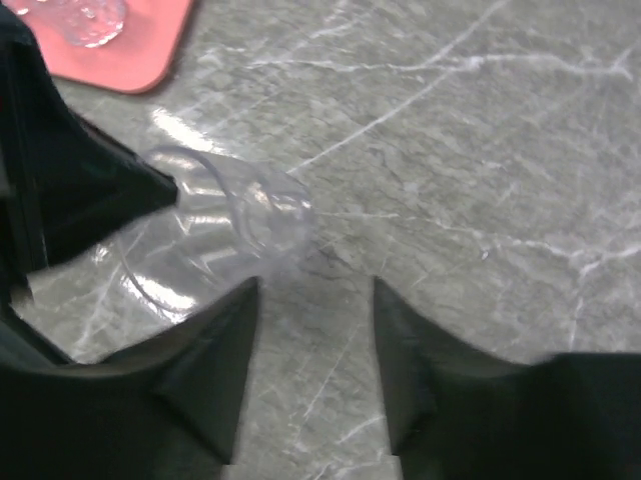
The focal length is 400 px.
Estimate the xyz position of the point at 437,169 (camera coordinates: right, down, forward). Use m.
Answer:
(0.099, -0.062, 0.356)

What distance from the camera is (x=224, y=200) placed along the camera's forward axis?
1.157 ft

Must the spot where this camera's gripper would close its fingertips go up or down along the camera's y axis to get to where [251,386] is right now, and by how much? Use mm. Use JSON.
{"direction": "down", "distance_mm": 106}

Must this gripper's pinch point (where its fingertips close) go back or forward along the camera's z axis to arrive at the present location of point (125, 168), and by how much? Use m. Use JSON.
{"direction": "forward", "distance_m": 0.043}

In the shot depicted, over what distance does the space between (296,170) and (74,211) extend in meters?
0.202

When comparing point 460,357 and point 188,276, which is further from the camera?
point 188,276

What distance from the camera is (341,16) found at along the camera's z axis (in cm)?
38.2

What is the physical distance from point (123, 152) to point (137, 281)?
0.584 feet

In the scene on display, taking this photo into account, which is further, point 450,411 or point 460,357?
point 460,357

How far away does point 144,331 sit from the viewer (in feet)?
1.099

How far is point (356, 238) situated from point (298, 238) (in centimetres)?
5.0

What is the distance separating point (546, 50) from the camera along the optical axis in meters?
0.375

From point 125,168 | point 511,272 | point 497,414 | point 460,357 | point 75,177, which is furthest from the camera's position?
point 511,272

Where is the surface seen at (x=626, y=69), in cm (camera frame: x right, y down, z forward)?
(28.5, -16.1, 37.2)

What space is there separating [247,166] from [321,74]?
0.113 meters

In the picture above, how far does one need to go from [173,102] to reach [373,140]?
0.190 m

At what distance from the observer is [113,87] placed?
0.362 meters

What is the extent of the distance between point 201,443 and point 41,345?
1.108 ft

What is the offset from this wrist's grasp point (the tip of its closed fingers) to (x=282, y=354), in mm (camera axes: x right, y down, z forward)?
(-33, 80, 182)

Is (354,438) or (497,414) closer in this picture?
(497,414)

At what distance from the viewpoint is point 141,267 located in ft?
1.127

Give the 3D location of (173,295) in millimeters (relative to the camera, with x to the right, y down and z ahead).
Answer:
(-134, 50, 340)

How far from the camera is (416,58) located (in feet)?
1.228

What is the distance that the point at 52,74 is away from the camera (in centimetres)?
37.0

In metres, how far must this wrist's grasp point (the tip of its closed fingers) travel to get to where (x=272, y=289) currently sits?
0.197

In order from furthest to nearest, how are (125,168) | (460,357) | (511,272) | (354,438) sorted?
1. (511,272)
2. (354,438)
3. (125,168)
4. (460,357)

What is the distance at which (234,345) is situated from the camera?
0.358ft
